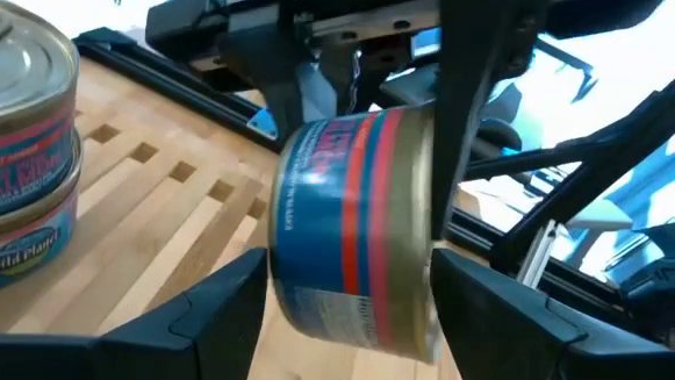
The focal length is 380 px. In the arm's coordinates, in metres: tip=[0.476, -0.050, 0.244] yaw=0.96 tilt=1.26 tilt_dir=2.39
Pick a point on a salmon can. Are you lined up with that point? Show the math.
Salmon can: pixel (351, 244)
Where the gripper would land if it went straight down: (341, 267)
Gap right in the picture ~ -0.003 m
Gap up in the picture ~ -0.003 m
Picture right, in the arm's axes = (cos(yaw), sin(yaw)) = (cos(0.96), sin(0.96)) = (0.574, 0.819)
Picture up, in the arm's axes = (-sin(yaw), cos(yaw)) = (-0.819, 0.574)
Move = gap right * picture right + gap up * picture up = -0.003 * (0.574, 0.819) + (-0.003) * (-0.819, 0.574) = (0.001, -0.004) m
Target = tip + move = (0.476, -0.050) + (0.001, -0.004) = (0.477, -0.054) m
Length of the move = sqrt(0.001**2 + (-0.004)**2) = 0.004 m
Lined up (within 0.02 m)? 0.004 < 0.02, so yes
